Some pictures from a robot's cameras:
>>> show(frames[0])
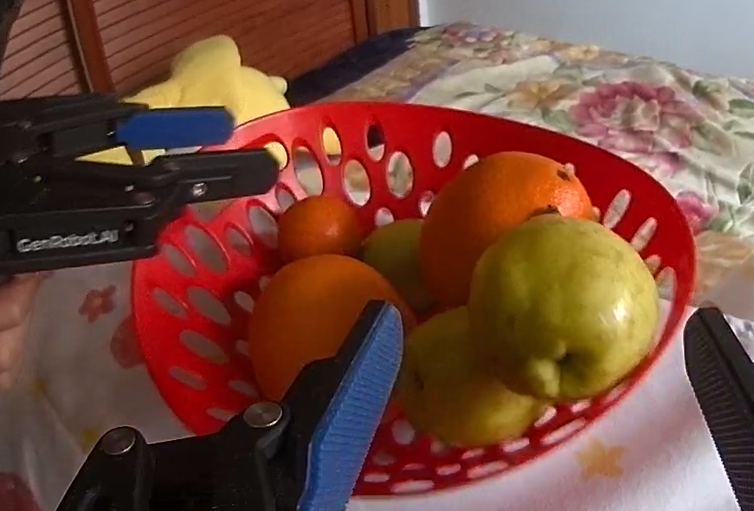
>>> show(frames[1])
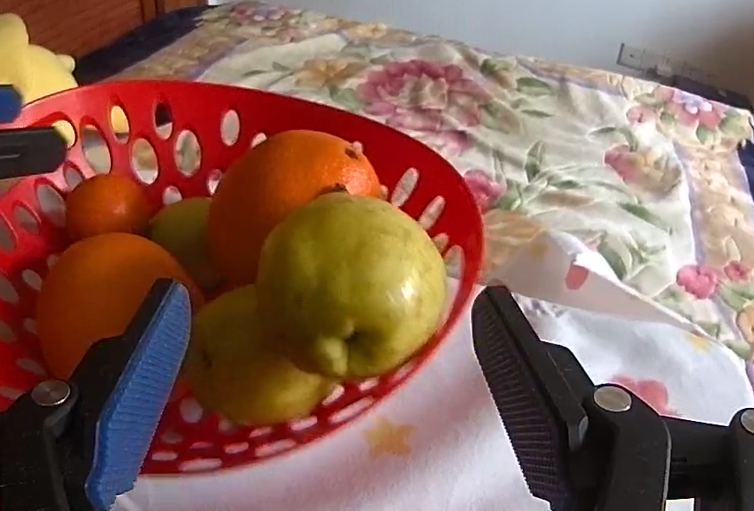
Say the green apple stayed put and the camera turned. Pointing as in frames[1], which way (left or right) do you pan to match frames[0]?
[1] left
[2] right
1
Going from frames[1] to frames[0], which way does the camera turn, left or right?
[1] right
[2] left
2
